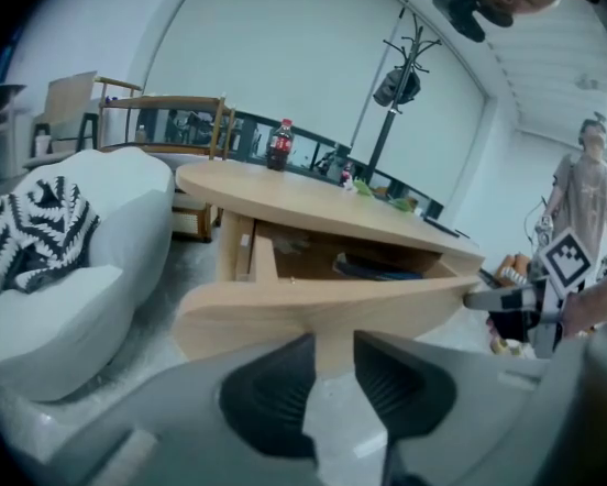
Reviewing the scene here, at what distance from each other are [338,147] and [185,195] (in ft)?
3.999

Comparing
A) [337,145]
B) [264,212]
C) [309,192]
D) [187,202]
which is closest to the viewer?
[264,212]

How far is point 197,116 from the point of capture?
109.2 centimetres

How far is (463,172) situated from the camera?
1.530 meters

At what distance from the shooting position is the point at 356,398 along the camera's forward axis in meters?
0.340

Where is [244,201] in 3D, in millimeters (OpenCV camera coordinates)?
(-53, -36, 144)

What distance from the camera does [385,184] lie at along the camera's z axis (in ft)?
5.521

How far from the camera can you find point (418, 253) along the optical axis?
1.059ft

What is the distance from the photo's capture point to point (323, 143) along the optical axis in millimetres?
1280

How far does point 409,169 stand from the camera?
4.730ft

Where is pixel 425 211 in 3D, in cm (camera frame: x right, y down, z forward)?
(173.0, -47.1, 197.8)

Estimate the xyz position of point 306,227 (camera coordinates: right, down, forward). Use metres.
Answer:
(0.003, -0.015, 0.158)

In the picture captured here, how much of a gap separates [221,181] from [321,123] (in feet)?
4.229

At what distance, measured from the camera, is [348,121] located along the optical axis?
3.739 ft

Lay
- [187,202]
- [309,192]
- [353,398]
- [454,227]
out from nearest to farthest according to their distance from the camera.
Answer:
[309,192], [353,398], [187,202], [454,227]

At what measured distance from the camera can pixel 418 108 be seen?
1115 mm

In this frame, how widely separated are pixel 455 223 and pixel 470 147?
43.95 inches

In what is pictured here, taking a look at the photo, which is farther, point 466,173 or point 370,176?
point 466,173

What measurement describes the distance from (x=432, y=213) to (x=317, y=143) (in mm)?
1889

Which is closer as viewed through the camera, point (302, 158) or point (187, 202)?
point (187, 202)

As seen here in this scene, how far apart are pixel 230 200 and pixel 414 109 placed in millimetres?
1934

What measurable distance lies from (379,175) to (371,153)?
38.0 cm
